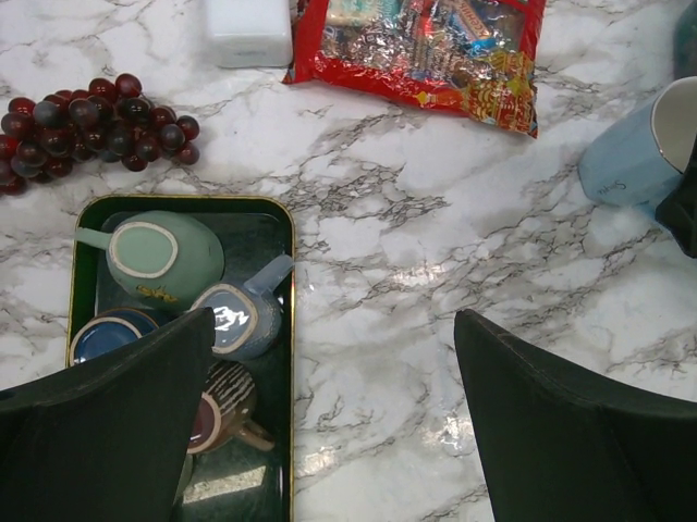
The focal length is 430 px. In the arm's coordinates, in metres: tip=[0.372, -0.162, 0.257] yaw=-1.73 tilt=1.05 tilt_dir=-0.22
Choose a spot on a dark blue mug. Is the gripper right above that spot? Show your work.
Dark blue mug: pixel (114, 328)
Going straight down, the gripper lands at: (318, 331)
Error right in the picture ≈ -0.140 m
Error up in the picture ≈ 0.001 m
Picture right, in the arm's axes = (cos(yaw), sin(yaw)) = (cos(-1.73), sin(-1.73)) = (-0.159, -0.987)
Picture up, in the arm's axes = (-sin(yaw), cos(yaw)) = (0.987, -0.159)
Move = error right × picture right + error up × picture up = -0.140 × (-0.159, -0.987) + 0.001 × (0.987, -0.159) = (0.023, 0.138) m
New position = tip + move = (0.372, -0.162) + (0.023, 0.138) = (0.395, -0.024) m
Length of the move = √(0.023² + 0.138²) = 0.140 m
Lined up (within 0.02 m)? 0.140 ≥ 0.02, so no
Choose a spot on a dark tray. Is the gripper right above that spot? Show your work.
Dark tray: pixel (241, 483)
Going straight down, the gripper lands at: (318, 331)
Error right in the picture ≈ -0.065 m
Error up in the picture ≈ -0.128 m
Picture right, in the arm's axes = (cos(yaw), sin(yaw)) = (cos(-1.73), sin(-1.73)) = (-0.159, -0.987)
Picture up, in the arm's axes = (-sin(yaw), cos(yaw)) = (0.987, -0.159)
Move = error right × picture right + error up × picture up = -0.065 × (-0.159, -0.987) + (-0.128) × (0.987, -0.159) = (-0.116, 0.085) m
New position = tip + move = (0.372, -0.162) + (-0.116, 0.085) = (0.256, -0.077) m
Length of the move = √((-0.116)² + 0.085²) = 0.144 m
Lined up (within 0.02 m)? 0.144 ≥ 0.02, so no
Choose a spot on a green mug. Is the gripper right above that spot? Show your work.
Green mug: pixel (166, 256)
Going straight down, the gripper lands at: (318, 331)
Error right in the picture ≈ -0.114 m
Error up in the picture ≈ 0.055 m
Picture right, in the arm's axes = (cos(yaw), sin(yaw)) = (cos(-1.73), sin(-1.73)) = (-0.159, -0.987)
Picture up, in the arm's axes = (-sin(yaw), cos(yaw)) = (0.987, -0.159)
Move = error right × picture right + error up × picture up = -0.114 × (-0.159, -0.987) + 0.055 × (0.987, -0.159) = (0.072, 0.104) m
New position = tip + move = (0.372, -0.162) + (0.072, 0.104) = (0.444, -0.058) m
Length of the move = √(0.072² + 0.104²) = 0.126 m
Lined up (within 0.02 m)? 0.126 ≥ 0.02, so no
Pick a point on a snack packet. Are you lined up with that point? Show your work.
Snack packet: pixel (459, 57)
Going straight down, the gripper lands at: (318, 331)
Error right in the picture ≈ 0.129 m
Error up in the picture ≈ 0.253 m
Picture right, in the arm's axes = (cos(yaw), sin(yaw)) = (cos(-1.73), sin(-1.73)) = (-0.159, -0.987)
Picture up, in the arm's axes = (-sin(yaw), cos(yaw)) = (0.987, -0.159)
Move = error right × picture right + error up × picture up = 0.129 × (-0.159, -0.987) + 0.253 × (0.987, -0.159) = (0.229, -0.168) m
New position = tip + move = (0.372, -0.162) + (0.229, -0.168) = (0.601, -0.330) m
Length of the move = √(0.229² + (-0.168)²) = 0.284 m
Lined up (within 0.02 m)? 0.284 ≥ 0.02, so no
